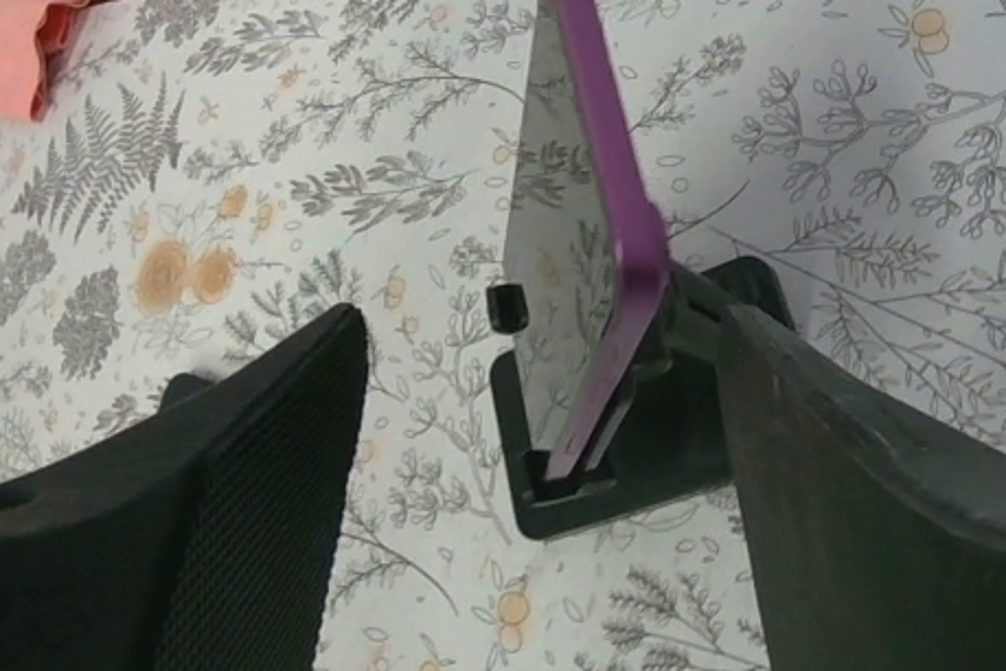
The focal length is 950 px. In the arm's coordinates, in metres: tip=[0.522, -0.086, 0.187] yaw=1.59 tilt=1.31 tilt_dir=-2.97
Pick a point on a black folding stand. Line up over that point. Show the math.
Black folding stand: at (665, 461)
Spot straight below the gripper: (606, 353)
Gap right in the picture: about -0.056 m (measured in the arm's xy plane; from this camera angle, the point appears right of the landing spot)
Gap up in the picture: about 0.002 m
Picture right, in the arm's axes = (cos(yaw), sin(yaw)) = (cos(1.59), sin(1.59)) = (-0.019, 1.000)
Picture up, in the arm's axes = (-sin(yaw), cos(yaw)) = (-1.000, -0.019)
Move = gap right * picture right + gap up * picture up = -0.056 * (-0.019, 1.000) + 0.002 * (-1.000, -0.019) = (-0.001, -0.056) m
Target = tip + move = (0.522, -0.086) + (-0.001, -0.056) = (0.521, -0.142) m
Distance to move = sqrt((-0.001)^2 + (-0.056)^2) = 0.056 m
Lined up before the move (within 0.02 m)? 0.056 >= 0.02, so no
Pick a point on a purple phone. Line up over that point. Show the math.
Purple phone: at (588, 235)
Spot straight below the gripper: (606, 353)
Gap right in the picture: about -0.001 m
Gap up in the picture: about 0.021 m
Picture right, in the arm's axes = (cos(yaw), sin(yaw)) = (cos(1.59), sin(1.59)) = (-0.019, 1.000)
Picture up, in the arm's axes = (-sin(yaw), cos(yaw)) = (-1.000, -0.019)
Move = gap right * picture right + gap up * picture up = -0.001 * (-0.019, 1.000) + 0.021 * (-1.000, -0.019) = (-0.021, -0.001) m
Target = tip + move = (0.522, -0.086) + (-0.021, -0.001) = (0.501, -0.087) m
Distance to move = sqrt((-0.021)^2 + (-0.001)^2) = 0.021 m
Lined up before the move (within 0.02 m)? 0.021 >= 0.02, so no
